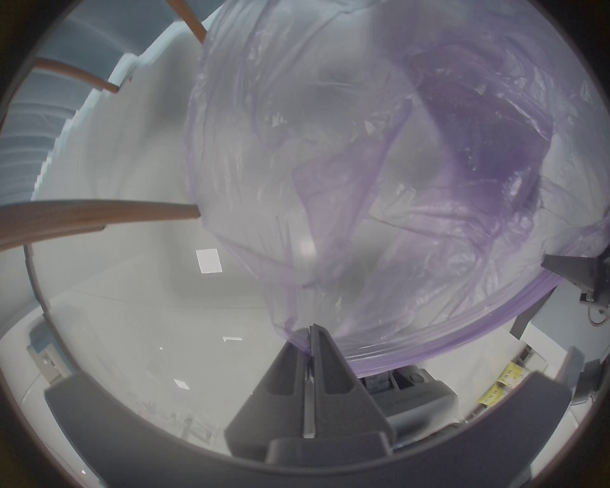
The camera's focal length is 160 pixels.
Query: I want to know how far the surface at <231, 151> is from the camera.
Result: Maybe 23.2 cm.
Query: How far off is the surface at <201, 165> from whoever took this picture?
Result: Looks like 23.8 cm.
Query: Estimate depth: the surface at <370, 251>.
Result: That's 25.2 cm.
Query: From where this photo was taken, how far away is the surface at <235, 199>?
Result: I'd say 24.8 cm.
